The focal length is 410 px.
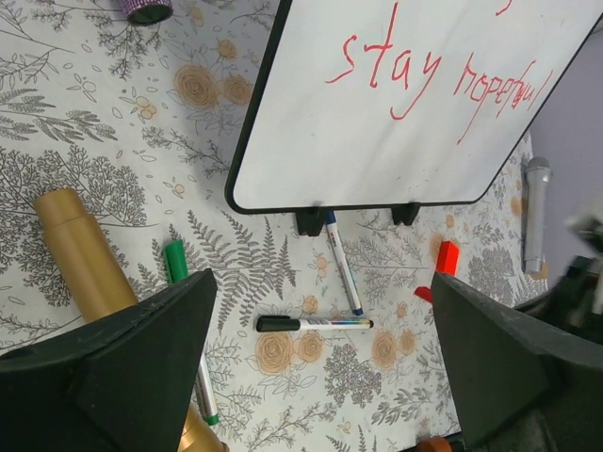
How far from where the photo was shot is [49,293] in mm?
264

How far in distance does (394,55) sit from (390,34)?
0.019m

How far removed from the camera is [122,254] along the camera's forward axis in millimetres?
295

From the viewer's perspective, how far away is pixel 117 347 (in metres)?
0.084

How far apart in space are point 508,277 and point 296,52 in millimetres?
558

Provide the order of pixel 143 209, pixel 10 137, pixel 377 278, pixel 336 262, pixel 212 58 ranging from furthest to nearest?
pixel 377 278 → pixel 336 262 → pixel 212 58 → pixel 143 209 → pixel 10 137

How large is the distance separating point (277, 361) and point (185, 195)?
0.163 m

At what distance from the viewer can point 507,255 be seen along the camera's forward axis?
0.668 meters

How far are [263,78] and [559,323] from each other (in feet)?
0.899

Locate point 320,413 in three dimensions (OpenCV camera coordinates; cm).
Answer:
(1.8, 17.6, 37.6)

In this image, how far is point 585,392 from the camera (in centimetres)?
5.8

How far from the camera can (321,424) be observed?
0.375 metres

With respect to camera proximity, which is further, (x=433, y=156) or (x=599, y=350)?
(x=433, y=156)

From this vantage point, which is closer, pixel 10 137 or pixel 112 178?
pixel 10 137

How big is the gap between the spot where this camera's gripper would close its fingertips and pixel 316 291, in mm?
253

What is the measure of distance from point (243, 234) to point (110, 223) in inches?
4.20

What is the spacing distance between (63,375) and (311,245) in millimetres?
339

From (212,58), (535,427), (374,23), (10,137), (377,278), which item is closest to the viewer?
(535,427)

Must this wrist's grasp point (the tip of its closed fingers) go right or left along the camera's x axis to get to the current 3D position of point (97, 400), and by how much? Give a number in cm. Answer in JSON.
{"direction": "left", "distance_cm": 4.6}

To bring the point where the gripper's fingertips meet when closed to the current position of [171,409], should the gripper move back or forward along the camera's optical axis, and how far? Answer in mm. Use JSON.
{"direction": "back", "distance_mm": 37}

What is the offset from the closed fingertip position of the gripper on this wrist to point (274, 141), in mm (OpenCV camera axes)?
(-27, -83, 157)

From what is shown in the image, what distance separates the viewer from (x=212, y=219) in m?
0.342

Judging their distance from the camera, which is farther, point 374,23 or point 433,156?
point 433,156

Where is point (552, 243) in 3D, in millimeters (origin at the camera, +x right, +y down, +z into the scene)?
(508, 35, 784)

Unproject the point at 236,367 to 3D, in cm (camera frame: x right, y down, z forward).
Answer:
(-5.3, 11.6, 33.2)

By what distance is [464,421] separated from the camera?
0.366ft

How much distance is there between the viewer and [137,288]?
29.7 cm
